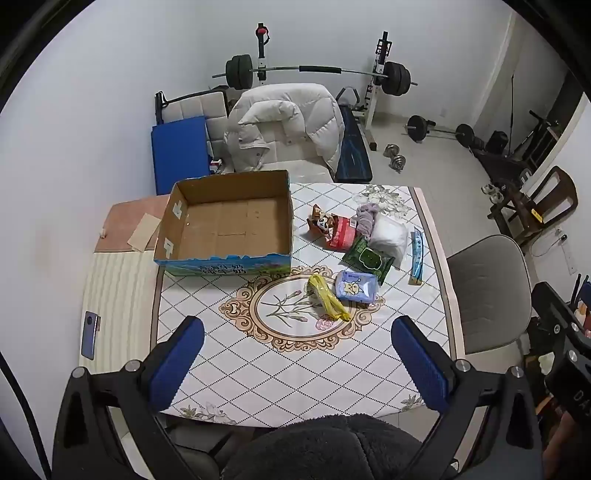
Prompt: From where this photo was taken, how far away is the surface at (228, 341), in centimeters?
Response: 48.5

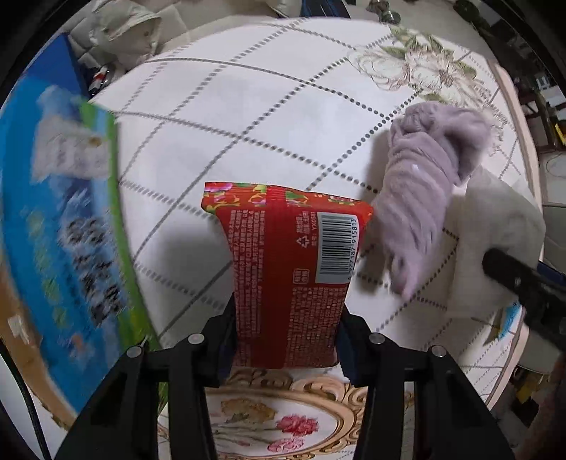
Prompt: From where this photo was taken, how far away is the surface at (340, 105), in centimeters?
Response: 12.0

